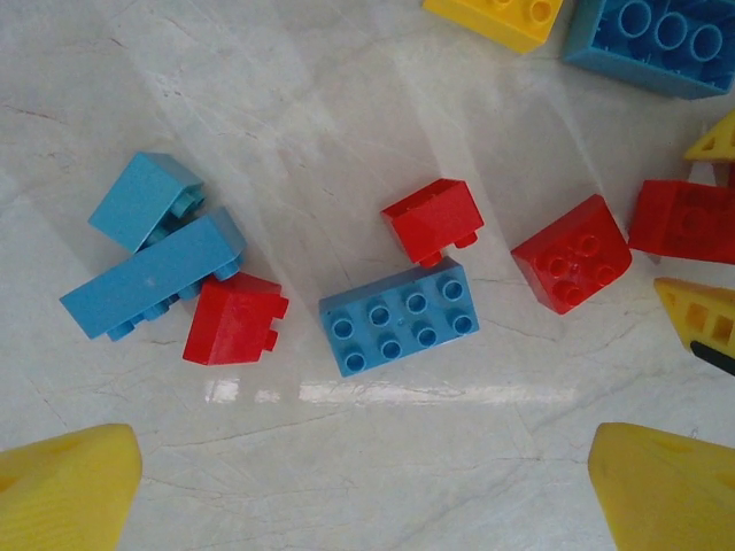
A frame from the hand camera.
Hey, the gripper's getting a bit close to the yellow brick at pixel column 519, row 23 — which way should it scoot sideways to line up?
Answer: right
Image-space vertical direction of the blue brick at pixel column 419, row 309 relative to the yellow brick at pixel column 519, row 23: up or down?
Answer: down
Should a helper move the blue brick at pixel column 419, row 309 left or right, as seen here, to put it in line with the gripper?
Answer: left
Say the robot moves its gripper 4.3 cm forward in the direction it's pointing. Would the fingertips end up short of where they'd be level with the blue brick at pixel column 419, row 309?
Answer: yep
